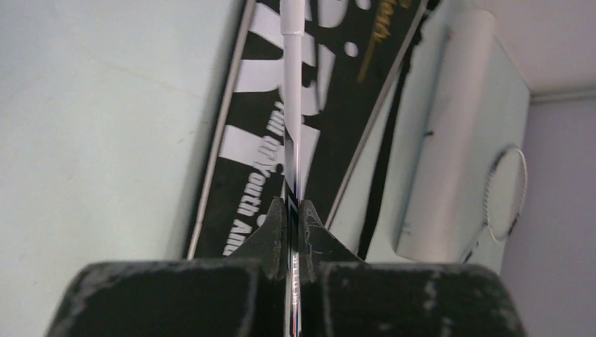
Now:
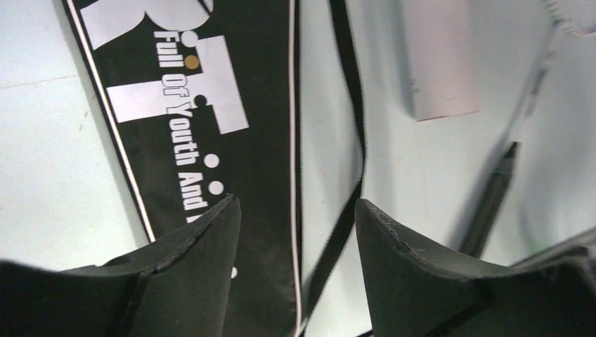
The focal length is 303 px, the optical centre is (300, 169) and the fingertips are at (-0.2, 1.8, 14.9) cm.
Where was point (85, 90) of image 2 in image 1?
[203, 113]
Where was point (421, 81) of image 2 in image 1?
[414, 228]
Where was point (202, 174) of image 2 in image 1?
[251, 228]
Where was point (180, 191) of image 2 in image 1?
[229, 235]
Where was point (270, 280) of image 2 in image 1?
out of view
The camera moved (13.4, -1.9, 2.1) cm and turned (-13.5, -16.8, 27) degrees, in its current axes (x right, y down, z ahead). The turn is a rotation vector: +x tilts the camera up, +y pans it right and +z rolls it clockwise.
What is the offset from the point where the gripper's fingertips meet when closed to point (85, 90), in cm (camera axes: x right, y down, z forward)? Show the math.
Same point in image 1: (203, 113)
Lens distortion: small
Without the rotation = (203, 113) rotated by (13.5, 16.8, -27) degrees = (258, 74)
Disparity in x = 258 − 85 = 173 px
Pixels from centre = 258 − 300 = -42 px
Depth = (focal length × move right − pixels from centre × move ahead) ÷ disparity = (303 × 13.4 − (-42) × 2.1) ÷ 173 = (4060.2 − (-88.2)) ÷ 173 = 4148.4 ÷ 173 = 24.0 cm
Right of the camera ≈ -17.2 cm
Down from the camera ≈ -6.4 cm
From the fingertips = (right, down, depth) − fingertips = (-17.2, -6.4, 24.0) − (-0.2, 1.8, 14.9) = (-17.0, -8.2, 9.1) cm
Would closing now pinch that exact spot? no
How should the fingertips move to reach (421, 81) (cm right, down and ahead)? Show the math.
Same point in image 1: (414, 228)
Lens distortion: small
Without the rotation = (414, 228) rotated by (13.5, 16.8, -27) degrees = (530, 70)
Disparity in x = 530 − 421 = 109 px
Pixels from centre = 530 − 300 = 230 px
Depth = (focal length × move right − pixels from centre × move ahead) ÷ disparity = (303 × 13.4 − 230 × 2.1) ÷ 109 = (4060.2 − 483) ÷ 109 = 3577.2 ÷ 109 = 32.8 cm
Right of the camera = (x − centre x) × depth ÷ focal length = (421 − 300) × 32.8 ÷ 303 = 13.1 cm
Down from the camera = (y − centre y) × depth ÷ focal length = (81 − 169) × 32.8 ÷ 303 = -9.5 cm
From the fingertips = (right, down, depth) − fingertips = (13.1, -9.5, 32.8) − (-0.2, 1.8, 14.9) = (13.3, -11.3, 17.9) cm
Would closing now pinch that exact spot? no
